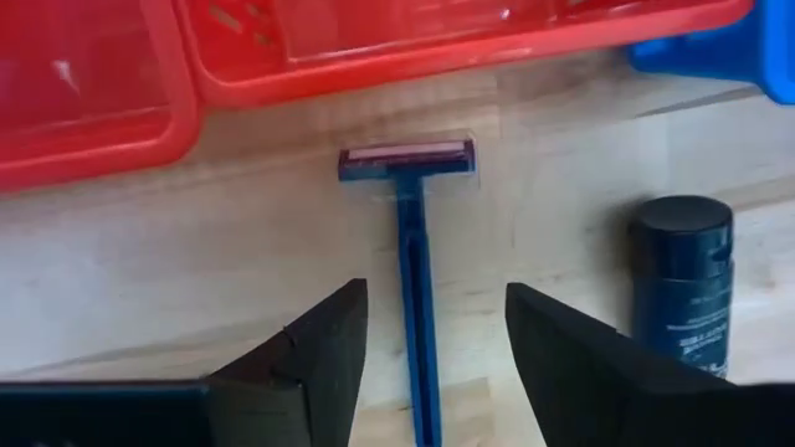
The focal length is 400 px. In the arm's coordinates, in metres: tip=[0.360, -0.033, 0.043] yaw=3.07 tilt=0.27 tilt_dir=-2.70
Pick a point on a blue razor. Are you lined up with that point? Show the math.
Blue razor: at (414, 268)
Where the gripper would land: (410, 265)
Offset right in the picture ≈ 0.002 m
Offset up in the picture ≈ -0.002 m
Picture right, in the arm's axes = (cos(yaw), sin(yaw)) = (cos(3.07), sin(3.07)) = (-0.997, 0.072)
Picture up, in the arm's axes = (-sin(yaw), cos(yaw)) = (-0.072, -0.997)
Move = offset right * picture right + offset up * picture up = 0.002 * (-0.997, 0.072) + (-0.002) * (-0.072, -0.997) = (-0.002, 0.002) m
New position = tip + move = (0.360, -0.033) + (-0.002, 0.002) = (0.358, -0.031) m
Distance to move = sqrt((-0.002)^2 + 0.002^2) = 0.003 m
Lined up (within 0.02 m)? 0.003 < 0.02, so yes
